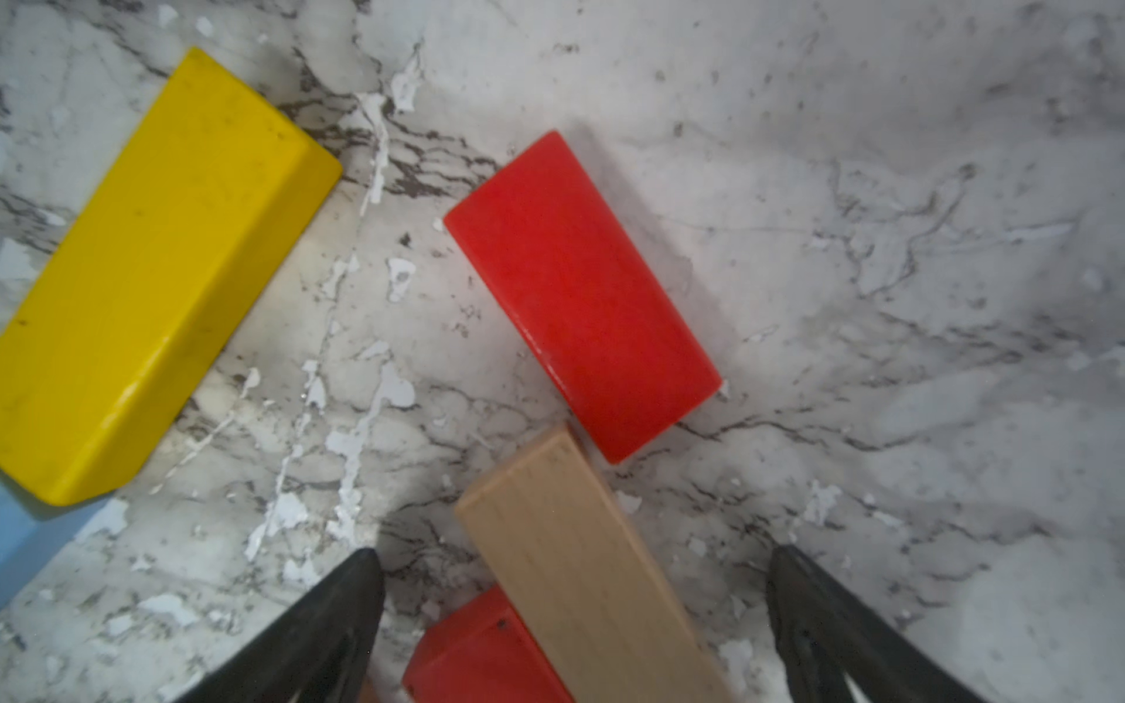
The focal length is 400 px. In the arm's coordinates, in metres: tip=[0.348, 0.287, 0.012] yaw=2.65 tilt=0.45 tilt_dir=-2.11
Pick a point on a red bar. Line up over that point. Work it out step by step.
Red bar: pixel (537, 230)
Where the gripper would land: (567, 574)
Error right in the image ~ -0.007 m
Error up in the image ~ 0.074 m
Image right, in the arm's axes = (cos(yaw), sin(yaw)) = (cos(2.65), sin(2.65)) = (-0.882, 0.472)
Image up, in the arm's axes = (-sin(yaw), cos(yaw)) = (-0.472, -0.882)
Move = error right * image right + error up * image up = -0.007 * (-0.882, 0.472) + 0.074 * (-0.472, -0.882) = (-0.029, -0.069) m
Goal = tip + move = (0.348, 0.287) + (-0.029, -0.069) = (0.319, 0.218) m
Length of the move = sqrt((-0.029)**2 + (-0.069)**2) = 0.075 m
Lined up before the move (within 0.02 m)? 0.075 >= 0.02, so no
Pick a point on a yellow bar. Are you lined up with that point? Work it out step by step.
Yellow bar: pixel (212, 191)
Where the gripper would land: (567, 574)
Error right in the image ~ -0.073 m
Error up in the image ~ 0.081 m
Image right, in the arm's axes = (cos(yaw), sin(yaw)) = (cos(2.65), sin(2.65)) = (-0.882, 0.472)
Image up, in the arm's axes = (-sin(yaw), cos(yaw)) = (-0.472, -0.882)
Move = error right * image right + error up * image up = -0.073 * (-0.882, 0.472) + 0.081 * (-0.472, -0.882) = (0.026, -0.106) m
Goal = tip + move = (0.348, 0.287) + (0.026, -0.106) = (0.374, 0.181) m
Length of the move = sqrt(0.026**2 + (-0.106)**2) = 0.109 m
Lined up (within 0.02 m)? 0.109 >= 0.02, so no
